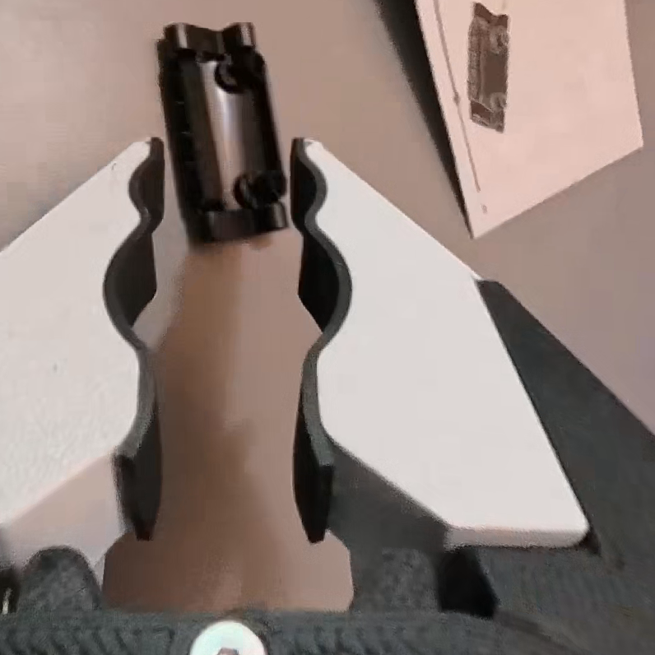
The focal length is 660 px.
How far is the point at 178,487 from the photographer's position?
16.4 centimetres

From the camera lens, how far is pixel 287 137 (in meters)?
0.18

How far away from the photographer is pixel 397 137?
20.4cm

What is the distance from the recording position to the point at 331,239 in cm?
10.1

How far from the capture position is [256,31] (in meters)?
0.17

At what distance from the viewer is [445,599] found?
7.5cm

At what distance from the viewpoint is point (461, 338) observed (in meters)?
0.09

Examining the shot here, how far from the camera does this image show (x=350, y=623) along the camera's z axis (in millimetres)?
58

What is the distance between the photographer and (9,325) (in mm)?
81
